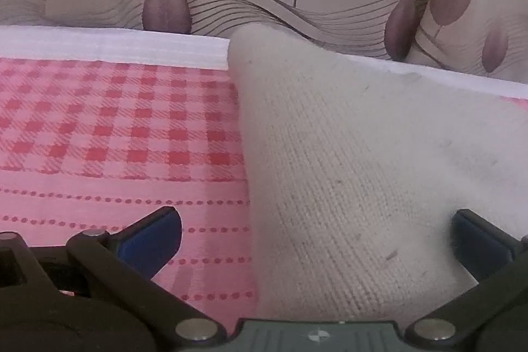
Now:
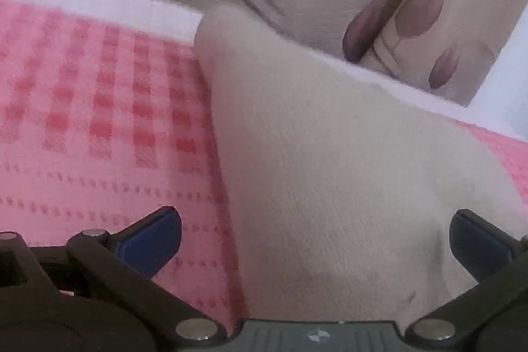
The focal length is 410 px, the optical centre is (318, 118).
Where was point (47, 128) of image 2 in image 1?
[86, 161]
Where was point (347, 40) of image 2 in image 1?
[387, 38]
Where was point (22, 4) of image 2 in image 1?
[63, 61]
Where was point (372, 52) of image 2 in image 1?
[415, 46]
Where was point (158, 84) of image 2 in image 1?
[194, 110]
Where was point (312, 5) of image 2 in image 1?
[344, 12]
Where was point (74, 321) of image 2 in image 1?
on the gripper
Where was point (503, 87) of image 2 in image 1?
out of view
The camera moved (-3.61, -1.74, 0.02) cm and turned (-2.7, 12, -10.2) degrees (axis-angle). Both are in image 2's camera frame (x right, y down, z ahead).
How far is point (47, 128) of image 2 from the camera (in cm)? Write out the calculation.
In image 1: (86, 161)
Lens distortion: too large to triangulate
Estimated depth ≈ 17.6 cm
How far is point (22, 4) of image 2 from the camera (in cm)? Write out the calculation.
In image 1: (63, 61)
Lens distortion: too large to triangulate
Estimated depth ≈ 24.7 cm
